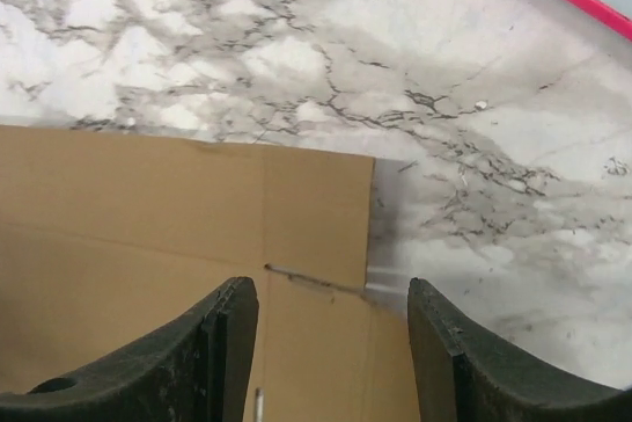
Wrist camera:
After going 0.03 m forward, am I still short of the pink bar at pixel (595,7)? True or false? true
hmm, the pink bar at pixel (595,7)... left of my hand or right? right
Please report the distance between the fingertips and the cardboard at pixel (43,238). 0.234 m
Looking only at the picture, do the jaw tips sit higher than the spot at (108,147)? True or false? false
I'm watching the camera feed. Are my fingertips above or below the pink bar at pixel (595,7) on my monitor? below
